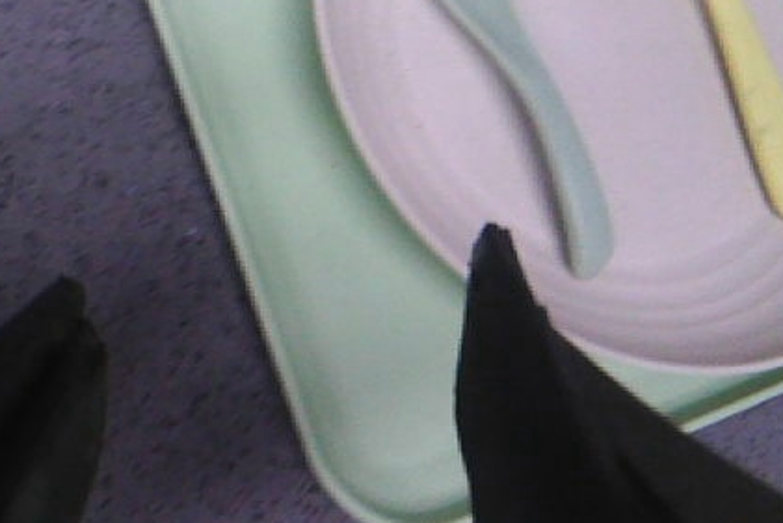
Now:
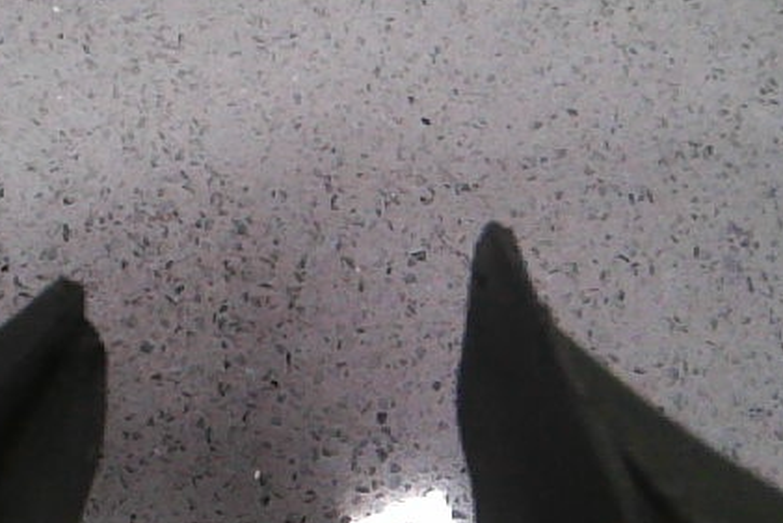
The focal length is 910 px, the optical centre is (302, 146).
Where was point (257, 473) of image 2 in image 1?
out of view
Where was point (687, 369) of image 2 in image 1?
out of view
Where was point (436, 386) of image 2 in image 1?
out of view
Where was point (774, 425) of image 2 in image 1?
out of view
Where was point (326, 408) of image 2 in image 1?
out of view
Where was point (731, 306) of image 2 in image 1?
out of view
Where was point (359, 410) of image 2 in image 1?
out of view
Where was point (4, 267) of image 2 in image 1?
out of view
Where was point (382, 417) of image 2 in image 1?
out of view
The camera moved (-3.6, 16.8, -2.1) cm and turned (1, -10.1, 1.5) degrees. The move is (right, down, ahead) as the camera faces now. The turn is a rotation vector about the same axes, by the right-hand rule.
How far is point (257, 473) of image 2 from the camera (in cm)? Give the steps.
Same point in image 1: out of view, so can't triangulate
Estimated depth ~ 21.6 cm
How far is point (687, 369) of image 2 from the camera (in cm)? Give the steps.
Same point in image 1: out of view, so can't triangulate
Estimated depth ~ 23.1 cm
